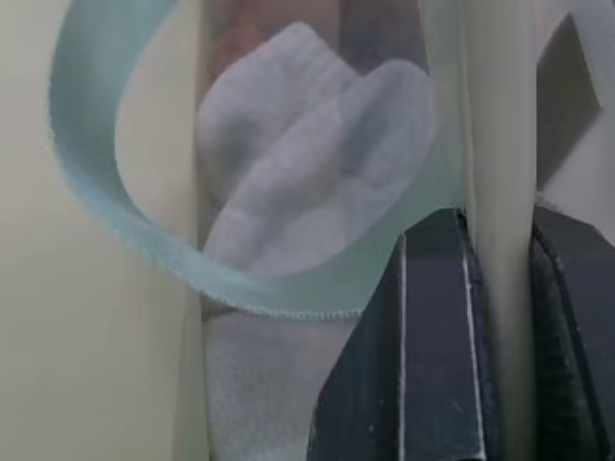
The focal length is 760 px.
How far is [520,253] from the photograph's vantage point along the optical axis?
76 mm

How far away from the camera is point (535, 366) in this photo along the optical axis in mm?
70

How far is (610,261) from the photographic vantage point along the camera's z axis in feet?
0.236

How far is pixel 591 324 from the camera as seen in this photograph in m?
0.064

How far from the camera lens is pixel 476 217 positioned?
79 millimetres

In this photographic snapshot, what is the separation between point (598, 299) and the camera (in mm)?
67

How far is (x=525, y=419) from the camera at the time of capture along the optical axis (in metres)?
0.069
